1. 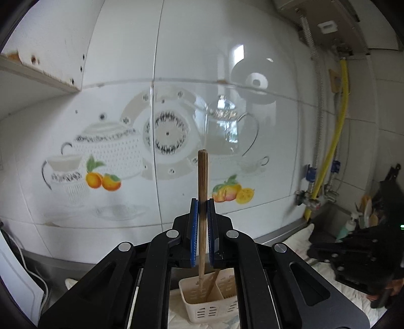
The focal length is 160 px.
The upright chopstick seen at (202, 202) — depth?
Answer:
0.120 m
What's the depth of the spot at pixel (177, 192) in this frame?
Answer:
0.266 m
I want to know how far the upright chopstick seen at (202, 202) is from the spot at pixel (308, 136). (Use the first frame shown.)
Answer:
0.384 m
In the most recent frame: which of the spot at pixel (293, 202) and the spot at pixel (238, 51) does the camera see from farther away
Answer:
the spot at pixel (293, 202)
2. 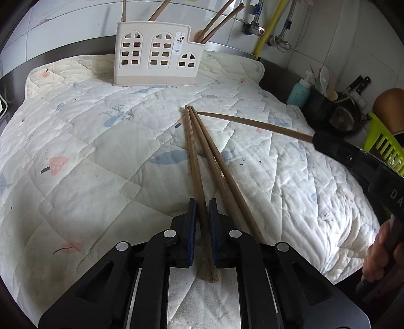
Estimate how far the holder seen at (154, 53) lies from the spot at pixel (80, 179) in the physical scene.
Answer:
0.267 m
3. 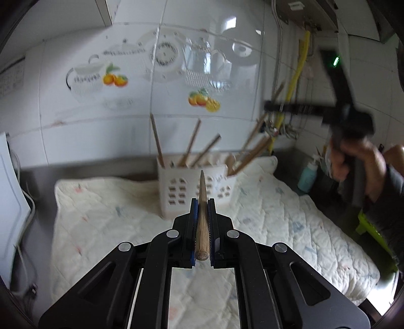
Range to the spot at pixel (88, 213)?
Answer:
0.310 m
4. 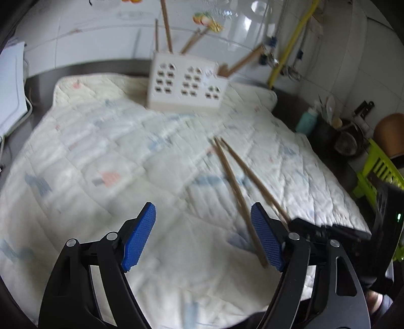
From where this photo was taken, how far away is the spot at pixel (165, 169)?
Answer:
0.214 m
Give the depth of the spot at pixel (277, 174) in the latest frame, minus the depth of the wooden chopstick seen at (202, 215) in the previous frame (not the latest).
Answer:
0.167 m
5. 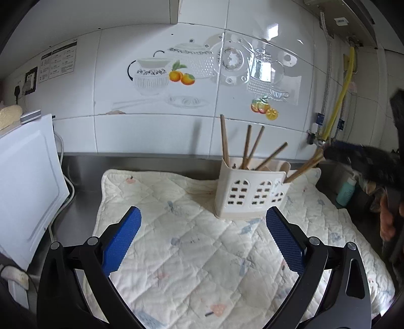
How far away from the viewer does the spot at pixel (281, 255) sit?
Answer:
0.269 m
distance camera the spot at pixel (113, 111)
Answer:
0.338 m
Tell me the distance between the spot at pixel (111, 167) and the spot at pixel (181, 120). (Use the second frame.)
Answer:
0.119 m
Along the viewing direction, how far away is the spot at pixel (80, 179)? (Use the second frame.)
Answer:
0.112 m
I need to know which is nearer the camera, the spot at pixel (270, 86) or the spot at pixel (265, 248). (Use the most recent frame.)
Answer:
the spot at pixel (265, 248)
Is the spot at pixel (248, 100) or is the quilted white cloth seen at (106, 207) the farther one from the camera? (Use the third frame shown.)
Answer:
the spot at pixel (248, 100)
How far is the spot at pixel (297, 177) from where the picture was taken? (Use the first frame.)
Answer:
0.368 m
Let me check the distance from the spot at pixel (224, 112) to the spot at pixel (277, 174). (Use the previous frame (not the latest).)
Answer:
0.250 m
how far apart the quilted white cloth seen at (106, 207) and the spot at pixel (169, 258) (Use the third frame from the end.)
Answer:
0.376 m
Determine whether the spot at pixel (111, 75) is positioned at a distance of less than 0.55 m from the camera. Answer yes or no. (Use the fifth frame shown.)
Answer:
yes
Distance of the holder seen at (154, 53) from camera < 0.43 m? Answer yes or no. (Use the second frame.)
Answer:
yes
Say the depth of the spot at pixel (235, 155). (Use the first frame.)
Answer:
0.286 m
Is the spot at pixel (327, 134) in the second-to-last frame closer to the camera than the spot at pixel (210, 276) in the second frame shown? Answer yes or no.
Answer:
no
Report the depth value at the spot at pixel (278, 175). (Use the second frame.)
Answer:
0.182 m
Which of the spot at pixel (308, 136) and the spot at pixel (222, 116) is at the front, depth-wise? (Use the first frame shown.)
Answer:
the spot at pixel (222, 116)
